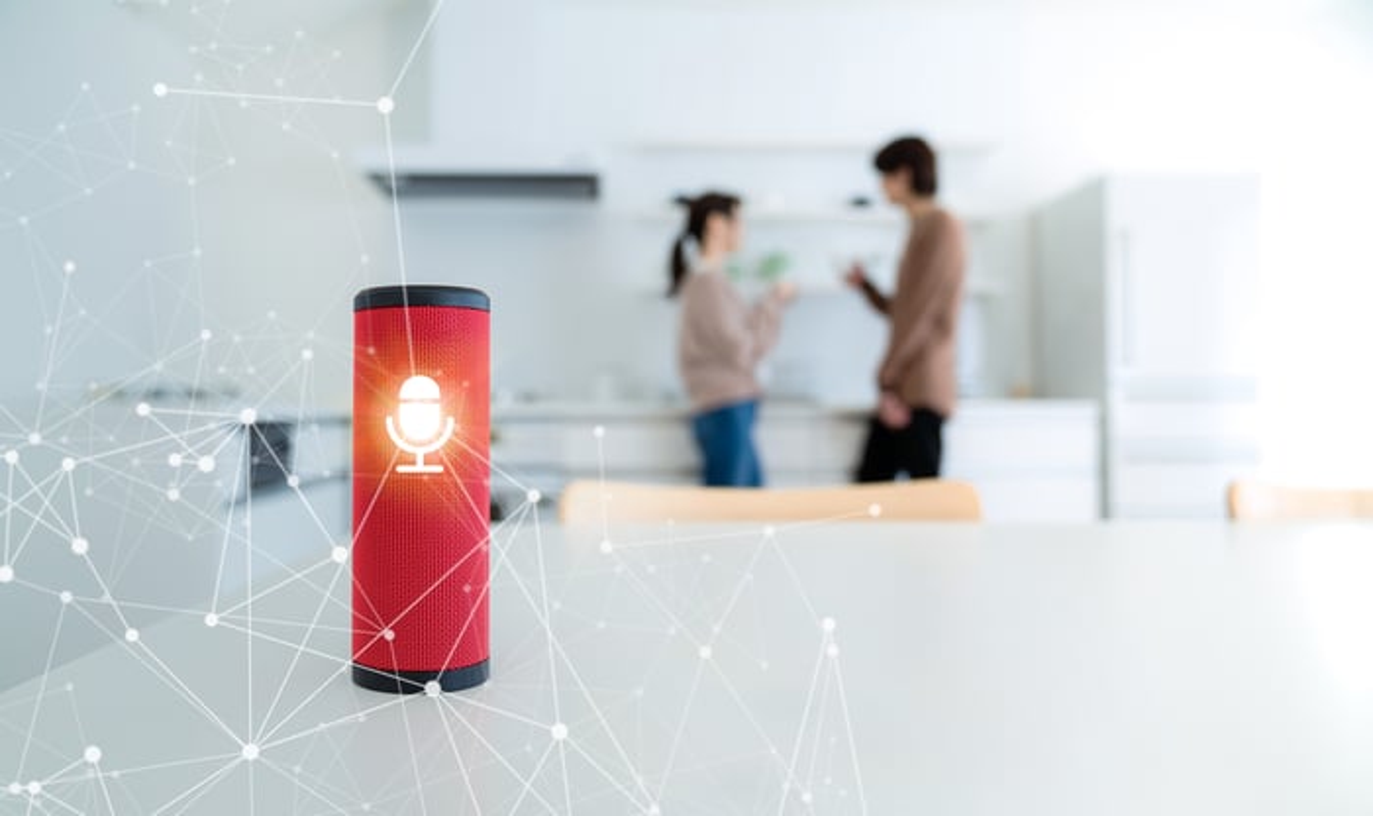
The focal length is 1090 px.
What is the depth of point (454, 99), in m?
4.101
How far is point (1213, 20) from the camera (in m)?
4.490
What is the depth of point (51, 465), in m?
1.042
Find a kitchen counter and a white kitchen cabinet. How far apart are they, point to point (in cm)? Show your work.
Kitchen counter: pixel (767, 410), depth ≈ 376.0 cm
White kitchen cabinet: pixel (816, 448), depth ≈ 378.1 cm
Gap across the image ≈ 21.6 cm
Depth gap = 378.1 − 376.0 = 2.1 cm
Straight-line distance = √(gap across the image² + depth gap²) = √(21.6² + 2.1²) = 21.7 cm
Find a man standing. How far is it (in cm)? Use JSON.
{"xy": [915, 322], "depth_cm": 328.3}
